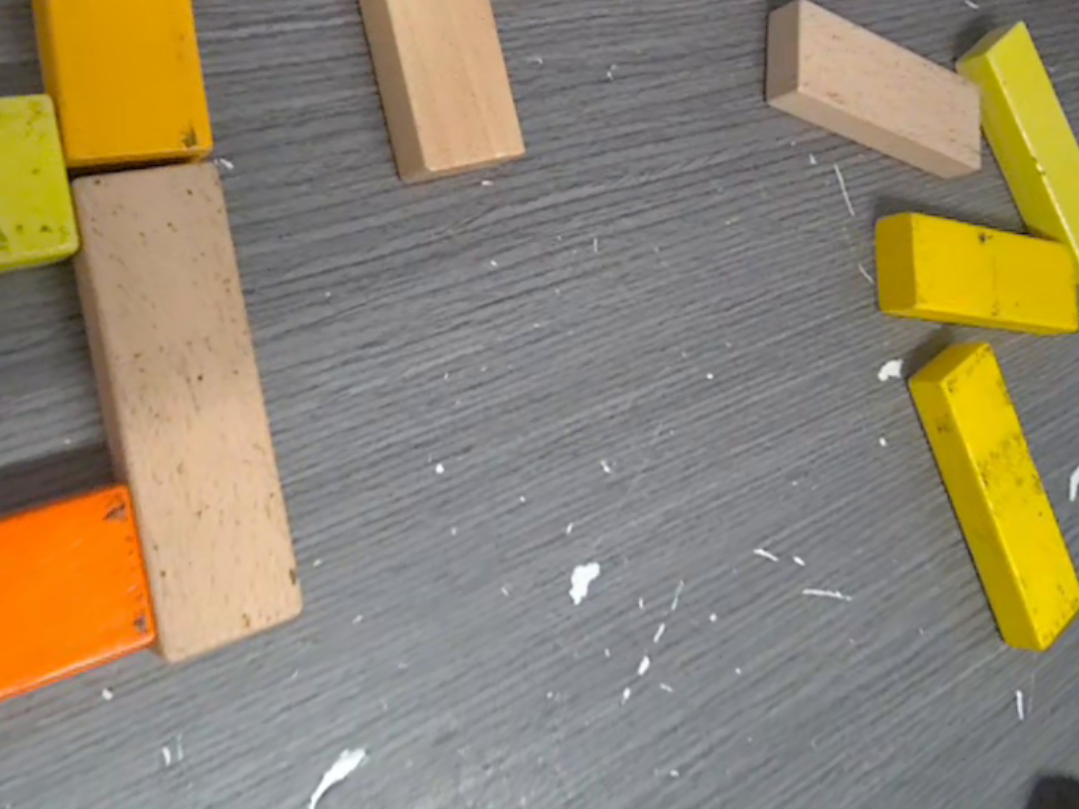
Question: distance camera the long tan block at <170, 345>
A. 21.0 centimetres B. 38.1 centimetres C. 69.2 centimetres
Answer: A.

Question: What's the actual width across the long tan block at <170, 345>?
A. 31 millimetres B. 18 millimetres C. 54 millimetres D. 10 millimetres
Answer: A.

